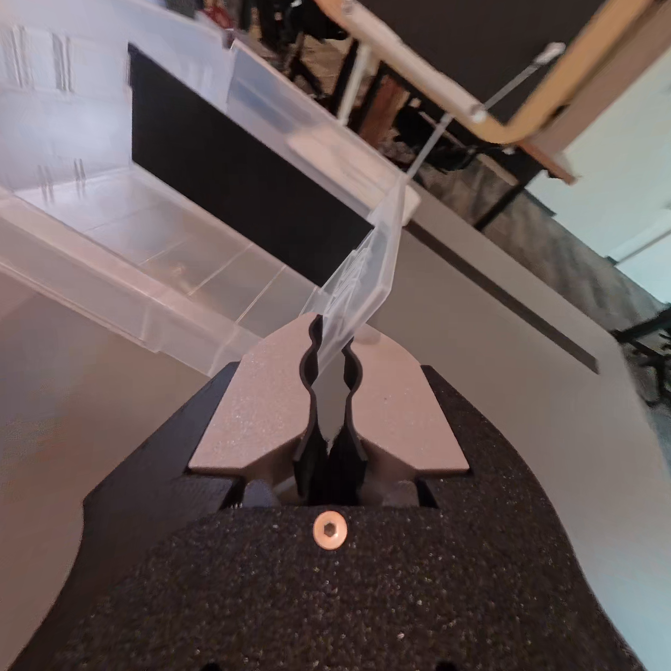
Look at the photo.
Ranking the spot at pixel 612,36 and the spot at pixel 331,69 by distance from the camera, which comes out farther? The spot at pixel 331,69 is deeper.
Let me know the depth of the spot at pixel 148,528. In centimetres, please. Roughly 5.3 cm from the viewpoint.
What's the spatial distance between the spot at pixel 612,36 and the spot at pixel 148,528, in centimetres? It's about 54.1 cm.
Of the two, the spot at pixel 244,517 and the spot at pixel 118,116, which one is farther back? Farther: the spot at pixel 118,116
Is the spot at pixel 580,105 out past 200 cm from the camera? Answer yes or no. Yes
